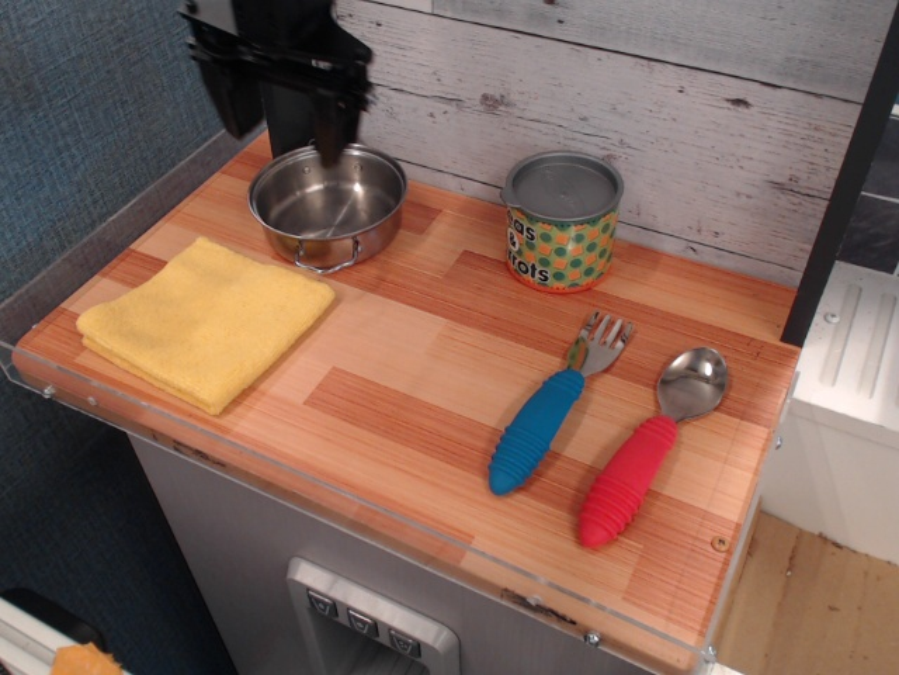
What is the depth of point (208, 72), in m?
0.425
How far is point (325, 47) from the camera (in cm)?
39.8
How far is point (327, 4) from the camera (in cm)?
41.8
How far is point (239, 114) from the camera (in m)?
0.450
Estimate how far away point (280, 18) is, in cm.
38.5
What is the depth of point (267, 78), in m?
0.425
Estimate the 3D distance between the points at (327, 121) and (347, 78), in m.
0.023
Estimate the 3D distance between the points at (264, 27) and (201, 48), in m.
0.049
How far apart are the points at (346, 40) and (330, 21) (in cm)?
1.8
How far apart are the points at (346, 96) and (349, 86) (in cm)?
0.5
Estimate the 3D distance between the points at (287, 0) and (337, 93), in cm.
4.6
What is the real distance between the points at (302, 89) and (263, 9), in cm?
4.6
